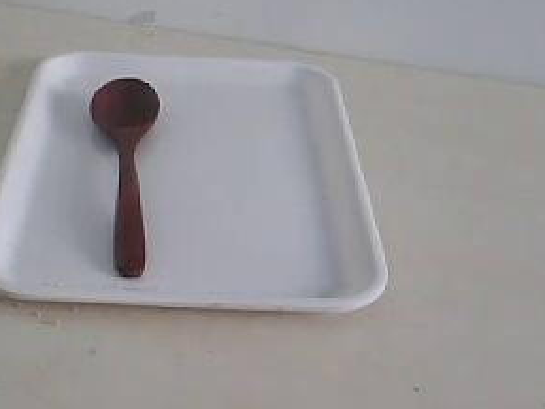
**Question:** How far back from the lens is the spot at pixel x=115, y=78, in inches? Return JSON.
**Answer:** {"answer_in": 23.9}

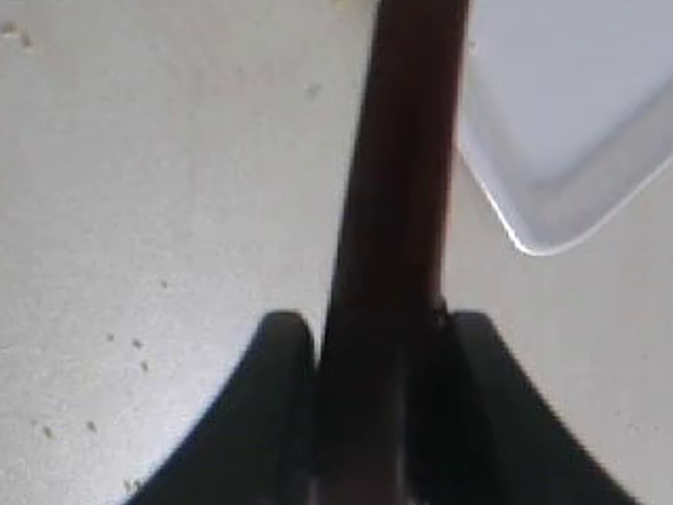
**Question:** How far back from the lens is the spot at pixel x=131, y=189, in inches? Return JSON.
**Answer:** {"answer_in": 9.6}

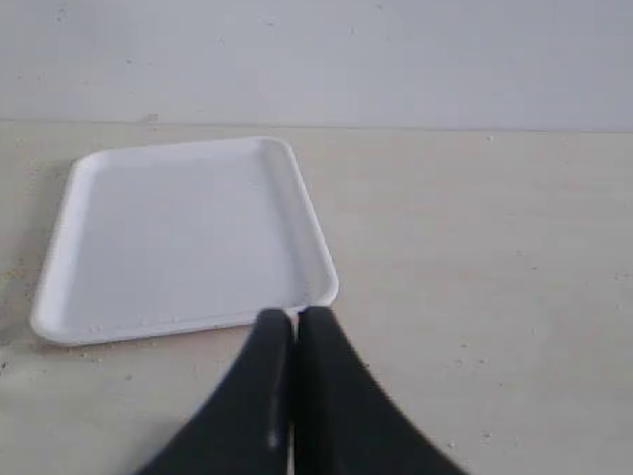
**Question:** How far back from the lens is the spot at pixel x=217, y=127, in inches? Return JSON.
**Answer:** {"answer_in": 27.0}

